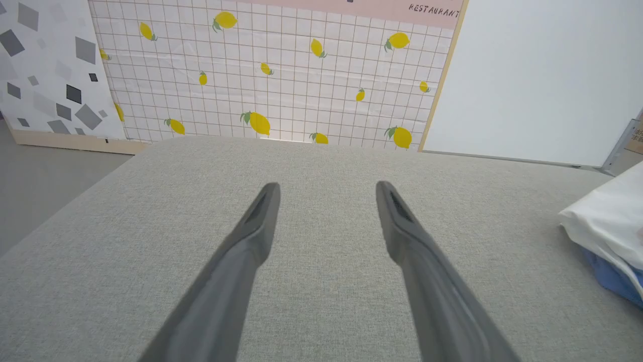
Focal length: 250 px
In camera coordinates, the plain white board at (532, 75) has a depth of 1.036 meters.
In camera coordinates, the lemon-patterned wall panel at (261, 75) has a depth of 0.916 meters.
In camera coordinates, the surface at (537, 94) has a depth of 1.079 meters.
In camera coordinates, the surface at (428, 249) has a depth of 0.084 meters.
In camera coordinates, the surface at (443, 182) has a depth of 0.401 meters.
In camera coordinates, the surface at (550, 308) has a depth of 0.228 meters.
